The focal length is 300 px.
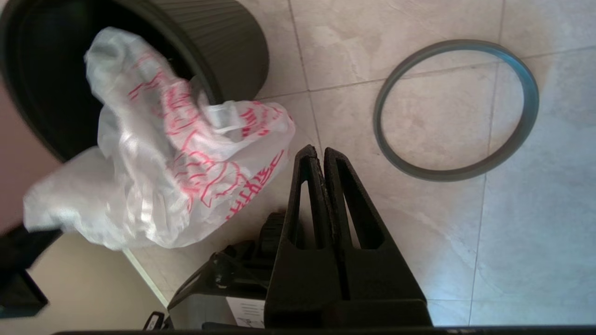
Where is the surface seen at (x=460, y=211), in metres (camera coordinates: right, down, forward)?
(0.335, 0.091, 0.621)

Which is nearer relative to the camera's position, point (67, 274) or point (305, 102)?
point (305, 102)

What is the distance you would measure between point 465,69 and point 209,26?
1.282 ft

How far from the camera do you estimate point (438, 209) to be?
0.627 meters

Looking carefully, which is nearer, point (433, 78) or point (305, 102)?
point (433, 78)

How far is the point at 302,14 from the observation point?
0.475 meters

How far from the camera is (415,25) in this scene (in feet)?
1.480

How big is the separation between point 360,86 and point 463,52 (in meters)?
0.164

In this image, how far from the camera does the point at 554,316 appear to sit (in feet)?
2.392

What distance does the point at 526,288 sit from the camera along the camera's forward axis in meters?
0.697

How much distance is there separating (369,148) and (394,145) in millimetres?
46

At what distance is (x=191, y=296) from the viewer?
0.535 m

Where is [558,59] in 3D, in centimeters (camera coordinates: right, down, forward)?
(38.4, -16.2, 43.9)

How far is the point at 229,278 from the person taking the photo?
0.533 meters

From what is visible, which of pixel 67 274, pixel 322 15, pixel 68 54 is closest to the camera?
pixel 68 54

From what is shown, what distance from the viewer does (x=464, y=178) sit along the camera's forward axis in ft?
1.865

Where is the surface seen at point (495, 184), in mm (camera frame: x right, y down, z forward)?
(377, 31, 572)

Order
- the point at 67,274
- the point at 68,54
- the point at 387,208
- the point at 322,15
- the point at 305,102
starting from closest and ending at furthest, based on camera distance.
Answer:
the point at 68,54, the point at 322,15, the point at 305,102, the point at 387,208, the point at 67,274

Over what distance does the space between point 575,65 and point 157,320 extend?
0.795m

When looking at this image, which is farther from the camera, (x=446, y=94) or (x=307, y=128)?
(x=307, y=128)

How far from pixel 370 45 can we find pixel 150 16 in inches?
13.22

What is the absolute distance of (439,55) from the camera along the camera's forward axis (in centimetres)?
46.8

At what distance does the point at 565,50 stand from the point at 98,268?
3.697 feet
